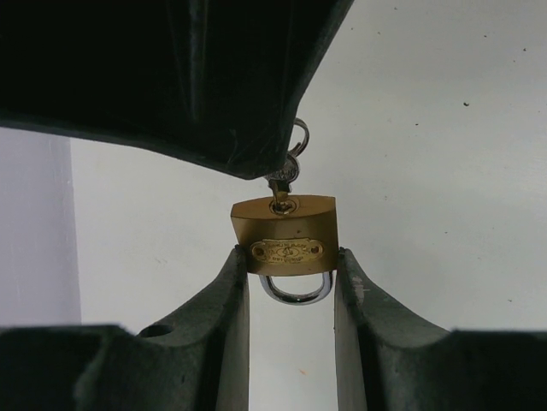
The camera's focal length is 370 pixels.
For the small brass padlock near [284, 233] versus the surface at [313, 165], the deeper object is the surface at [313, 165].
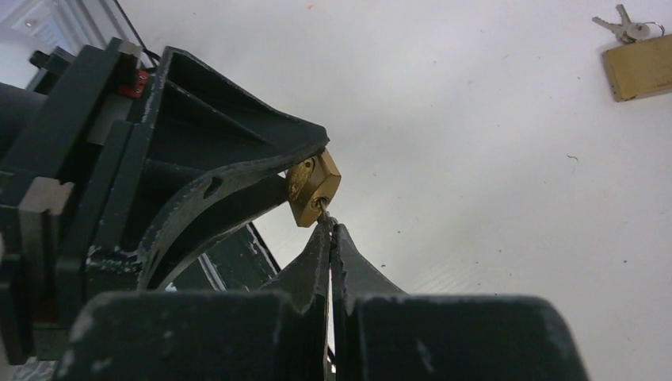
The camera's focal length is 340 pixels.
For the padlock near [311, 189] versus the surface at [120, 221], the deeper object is the padlock near [311, 189].
